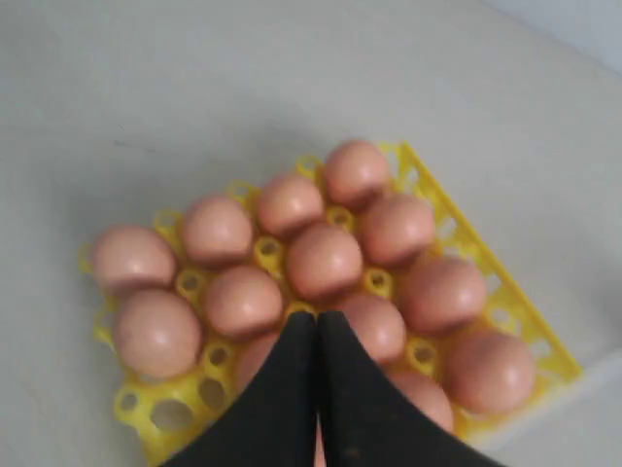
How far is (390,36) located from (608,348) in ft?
1.020

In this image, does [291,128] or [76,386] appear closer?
[76,386]

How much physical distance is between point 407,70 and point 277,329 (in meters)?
0.272

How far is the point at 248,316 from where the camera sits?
245 millimetres

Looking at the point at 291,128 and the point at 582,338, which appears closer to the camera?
the point at 582,338

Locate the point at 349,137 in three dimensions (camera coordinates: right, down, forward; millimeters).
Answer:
(32, -62, 388)

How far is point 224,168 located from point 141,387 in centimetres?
17.7

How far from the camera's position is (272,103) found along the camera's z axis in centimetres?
40.9

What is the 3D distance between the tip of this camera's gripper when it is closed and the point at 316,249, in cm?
13.7

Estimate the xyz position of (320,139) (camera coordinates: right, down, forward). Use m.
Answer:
(0.009, -0.061, 0.388)

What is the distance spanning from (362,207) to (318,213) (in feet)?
0.104

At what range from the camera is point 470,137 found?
0.386 meters

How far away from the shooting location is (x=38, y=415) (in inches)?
11.37

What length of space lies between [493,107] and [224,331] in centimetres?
29.0

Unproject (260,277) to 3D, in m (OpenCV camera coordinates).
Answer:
(-0.026, 0.034, 0.254)

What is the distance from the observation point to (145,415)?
246 mm

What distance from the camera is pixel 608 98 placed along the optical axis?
40.4cm

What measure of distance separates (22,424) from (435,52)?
1.384ft

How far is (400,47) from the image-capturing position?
44.1 cm

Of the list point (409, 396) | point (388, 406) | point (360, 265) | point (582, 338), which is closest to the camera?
point (388, 406)

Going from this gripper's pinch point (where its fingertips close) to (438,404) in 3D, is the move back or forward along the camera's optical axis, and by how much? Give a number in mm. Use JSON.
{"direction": "forward", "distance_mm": 99}

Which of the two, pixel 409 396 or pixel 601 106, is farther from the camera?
pixel 601 106

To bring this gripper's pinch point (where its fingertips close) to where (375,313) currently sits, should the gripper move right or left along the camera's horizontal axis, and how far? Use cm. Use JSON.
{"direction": "right", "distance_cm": 3.1}

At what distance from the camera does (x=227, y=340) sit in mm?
257

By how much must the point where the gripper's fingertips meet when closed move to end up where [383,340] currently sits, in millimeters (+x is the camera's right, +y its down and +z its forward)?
(34, 28, 114)

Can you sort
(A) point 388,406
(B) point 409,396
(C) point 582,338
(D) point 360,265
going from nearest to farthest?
1. (A) point 388,406
2. (B) point 409,396
3. (D) point 360,265
4. (C) point 582,338

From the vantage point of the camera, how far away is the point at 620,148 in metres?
0.377
